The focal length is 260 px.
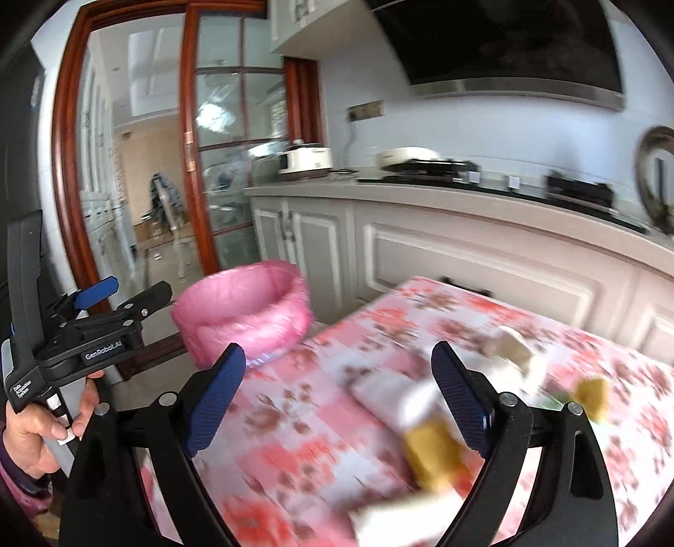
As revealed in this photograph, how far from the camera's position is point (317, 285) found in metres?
1.032

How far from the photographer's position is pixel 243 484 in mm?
188

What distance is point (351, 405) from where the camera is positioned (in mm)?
285

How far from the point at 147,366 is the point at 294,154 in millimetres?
1440

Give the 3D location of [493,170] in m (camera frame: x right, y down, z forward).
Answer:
(0.612, -0.430, 0.840)

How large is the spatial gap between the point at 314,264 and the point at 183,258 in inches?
83.12

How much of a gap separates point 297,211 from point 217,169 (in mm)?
705

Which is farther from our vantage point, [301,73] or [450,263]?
[301,73]

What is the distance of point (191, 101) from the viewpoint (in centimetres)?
96.7

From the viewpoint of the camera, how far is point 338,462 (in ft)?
0.707

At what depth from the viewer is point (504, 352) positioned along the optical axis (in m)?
0.294

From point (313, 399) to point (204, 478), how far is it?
170 millimetres

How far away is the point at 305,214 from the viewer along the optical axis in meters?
0.922

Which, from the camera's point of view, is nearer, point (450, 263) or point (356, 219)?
point (450, 263)

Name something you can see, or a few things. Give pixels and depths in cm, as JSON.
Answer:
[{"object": "table", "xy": [337, 404], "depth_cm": 28.9}]

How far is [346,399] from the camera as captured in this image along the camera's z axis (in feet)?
0.966

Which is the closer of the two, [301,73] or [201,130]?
[201,130]

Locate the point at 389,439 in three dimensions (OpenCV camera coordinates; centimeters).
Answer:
(5.4, 17.3, 23.5)
